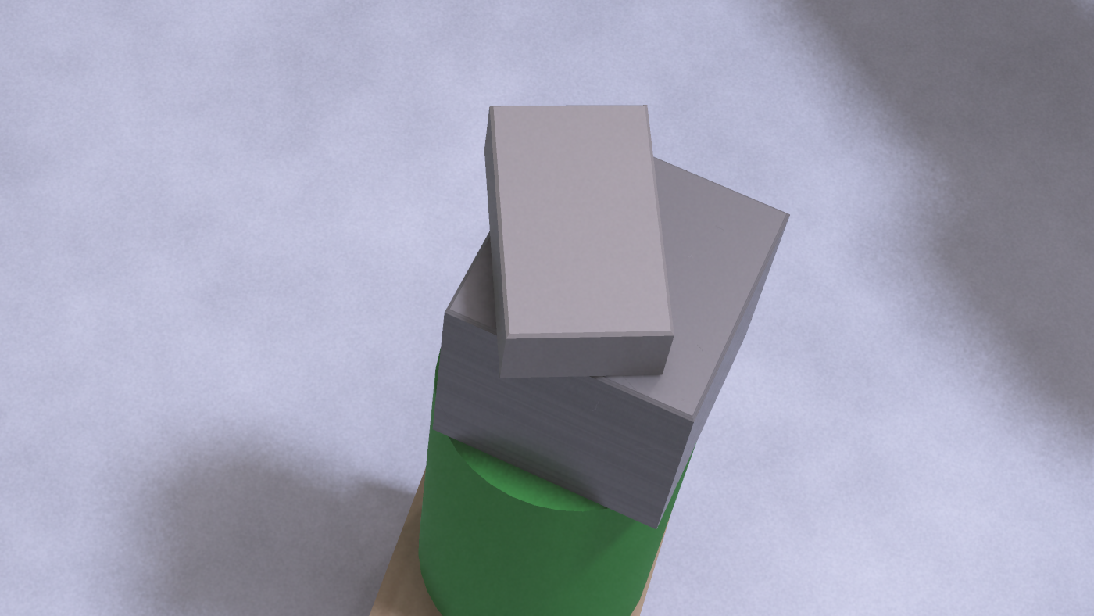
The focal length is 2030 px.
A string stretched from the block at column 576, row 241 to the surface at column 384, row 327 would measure 19.6 cm.
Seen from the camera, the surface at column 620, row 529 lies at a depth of 34.6 cm.
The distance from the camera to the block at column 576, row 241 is 29.7 cm.
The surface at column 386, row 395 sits 47.8 cm from the camera.
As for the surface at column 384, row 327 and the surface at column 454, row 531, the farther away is the surface at column 384, row 327.
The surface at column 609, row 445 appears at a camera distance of 31.6 cm.
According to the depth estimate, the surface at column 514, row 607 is 37.4 cm from the camera.
